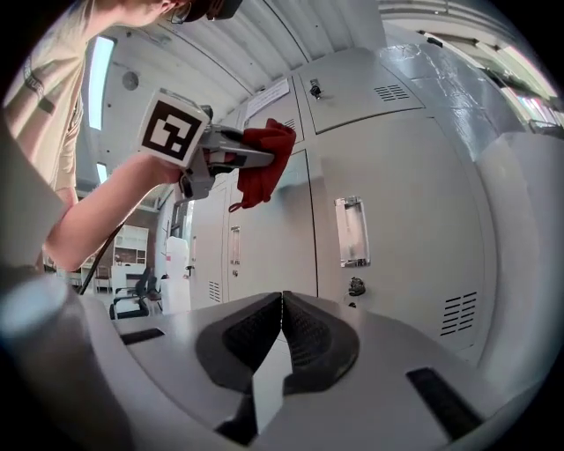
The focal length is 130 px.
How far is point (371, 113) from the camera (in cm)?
19.8
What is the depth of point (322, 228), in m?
0.23
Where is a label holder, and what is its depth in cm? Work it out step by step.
Location: (350, 231)
Edge pixels: (338, 233), (366, 230)
Apparent size = √((366 - 338)² + (233 - 230)²) = 28 px
Physical size ≈ 4.1 cm
Depth = focal length · physical size / apparent size = 130 · 4.1 / 28 = 19.0 cm
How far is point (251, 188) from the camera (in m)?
0.24
